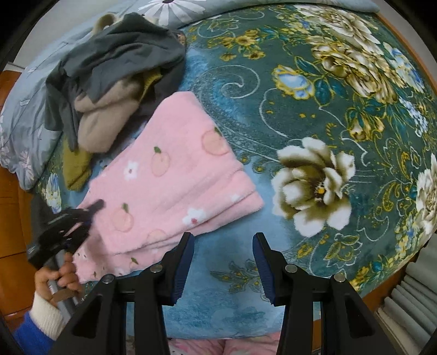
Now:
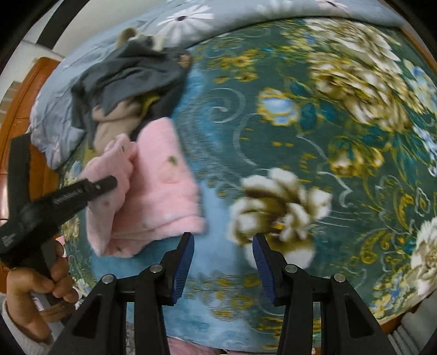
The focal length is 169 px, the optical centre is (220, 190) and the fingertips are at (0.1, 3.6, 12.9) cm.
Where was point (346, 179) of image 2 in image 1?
[362, 143]
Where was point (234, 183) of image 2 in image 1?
[269, 156]
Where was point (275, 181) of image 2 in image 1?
[309, 149]
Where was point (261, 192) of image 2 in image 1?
[298, 161]
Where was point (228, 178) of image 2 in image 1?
[262, 152]
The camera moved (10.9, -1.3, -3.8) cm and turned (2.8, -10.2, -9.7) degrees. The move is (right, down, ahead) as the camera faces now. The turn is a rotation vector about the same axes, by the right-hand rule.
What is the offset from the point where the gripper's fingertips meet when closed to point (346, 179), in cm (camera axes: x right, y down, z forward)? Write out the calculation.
Match in image 1: (362, 143)
Lens distortion: too large to triangulate
Depth by eye ≈ 21.0 cm
Right of the camera ≈ 19.6 cm
Down from the camera ≈ -1.8 cm
From the fingertips = (right, down, depth) - fingertips = (19.6, -1.8, 21.0) - (0.1, 3.6, 12.9) = (19.5, -5.4, 8.1) cm
Between the fingers? no
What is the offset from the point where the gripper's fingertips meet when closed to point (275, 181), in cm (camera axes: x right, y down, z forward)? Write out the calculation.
Match in image 1: (309, 149)
Lens distortion: too large to triangulate
Depth by eye ≈ 25.5 cm
Right of the camera ≈ 8.5 cm
Down from the camera ≈ -1.5 cm
From the fingertips = (right, down, depth) - fingertips = (8.5, -1.5, 25.5) - (0.1, 3.6, 12.9) = (8.4, -5.1, 12.6) cm
Between the fingers? no
